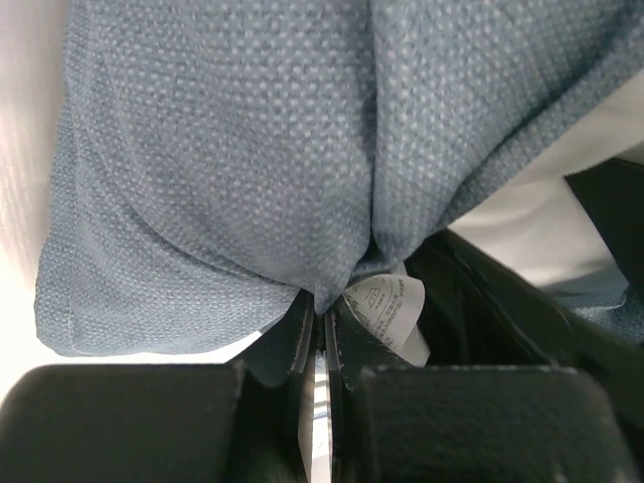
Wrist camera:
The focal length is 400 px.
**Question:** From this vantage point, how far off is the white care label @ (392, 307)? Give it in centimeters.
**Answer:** Its depth is about 11.9 centimeters.

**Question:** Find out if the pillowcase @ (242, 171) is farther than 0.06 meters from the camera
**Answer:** Yes

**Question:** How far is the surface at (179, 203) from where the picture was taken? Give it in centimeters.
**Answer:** Its depth is about 11.9 centimeters.

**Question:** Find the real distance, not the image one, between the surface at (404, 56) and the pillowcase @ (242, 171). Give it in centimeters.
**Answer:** About 4.9 centimeters.

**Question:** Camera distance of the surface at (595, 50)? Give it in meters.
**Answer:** 0.093 meters or so.

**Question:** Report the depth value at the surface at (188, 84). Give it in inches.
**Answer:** Its depth is about 4.0 inches.

